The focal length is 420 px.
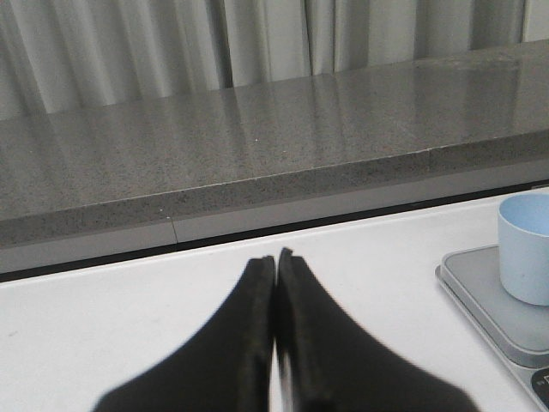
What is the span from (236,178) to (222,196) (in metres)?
0.032

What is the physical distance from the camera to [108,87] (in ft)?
3.629

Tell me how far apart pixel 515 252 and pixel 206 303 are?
328mm

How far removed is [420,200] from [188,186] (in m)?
0.342

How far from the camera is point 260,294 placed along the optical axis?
97 millimetres

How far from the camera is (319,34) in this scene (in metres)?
1.115

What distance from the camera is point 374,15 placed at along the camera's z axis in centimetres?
116.3

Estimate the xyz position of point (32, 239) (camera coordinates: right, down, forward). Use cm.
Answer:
(-32.9, 7.2, 57.4)

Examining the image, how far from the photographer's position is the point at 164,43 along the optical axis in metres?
1.091

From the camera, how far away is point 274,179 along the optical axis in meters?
0.578

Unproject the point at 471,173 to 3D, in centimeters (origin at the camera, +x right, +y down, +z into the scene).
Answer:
(28.8, -1.9, 62.2)

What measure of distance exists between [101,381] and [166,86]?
0.864 m

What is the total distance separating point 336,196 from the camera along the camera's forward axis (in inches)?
23.88

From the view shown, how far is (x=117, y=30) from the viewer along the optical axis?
1.086 meters

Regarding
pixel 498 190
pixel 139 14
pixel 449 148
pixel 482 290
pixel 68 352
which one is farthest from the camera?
pixel 139 14

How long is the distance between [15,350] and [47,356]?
0.147 feet

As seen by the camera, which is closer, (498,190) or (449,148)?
(449,148)

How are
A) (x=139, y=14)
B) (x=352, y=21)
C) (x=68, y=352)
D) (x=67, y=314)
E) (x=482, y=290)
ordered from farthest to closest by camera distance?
(x=352, y=21) → (x=139, y=14) → (x=67, y=314) → (x=68, y=352) → (x=482, y=290)

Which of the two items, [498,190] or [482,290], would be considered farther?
[498,190]

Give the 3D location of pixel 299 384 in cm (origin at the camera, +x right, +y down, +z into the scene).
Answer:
(0.4, 3.2, 6.8)

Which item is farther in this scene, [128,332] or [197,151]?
[197,151]

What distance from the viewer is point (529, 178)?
25.19 inches

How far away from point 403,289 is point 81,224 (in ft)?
1.390
